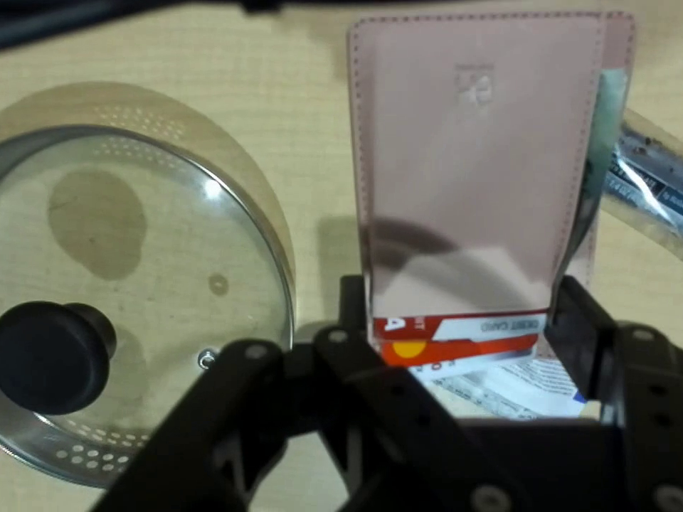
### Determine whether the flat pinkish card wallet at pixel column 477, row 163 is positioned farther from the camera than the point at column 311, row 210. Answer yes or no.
No

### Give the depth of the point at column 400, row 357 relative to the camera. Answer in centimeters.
The camera sees the point at column 400, row 357 at a depth of 16 centimeters.

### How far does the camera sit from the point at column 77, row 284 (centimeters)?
Relative to the camera, the point at column 77, row 284 sits at a depth of 32 centimeters.

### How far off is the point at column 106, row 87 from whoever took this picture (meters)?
The distance from the camera to the point at column 106, row 87 is 0.29 meters.

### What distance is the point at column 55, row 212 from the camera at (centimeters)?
The depth of the point at column 55, row 212 is 31 centimeters.

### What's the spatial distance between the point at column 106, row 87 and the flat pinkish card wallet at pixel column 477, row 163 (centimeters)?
The 3D distance between the point at column 106, row 87 and the flat pinkish card wallet at pixel column 477, row 163 comes to 23 centimeters.

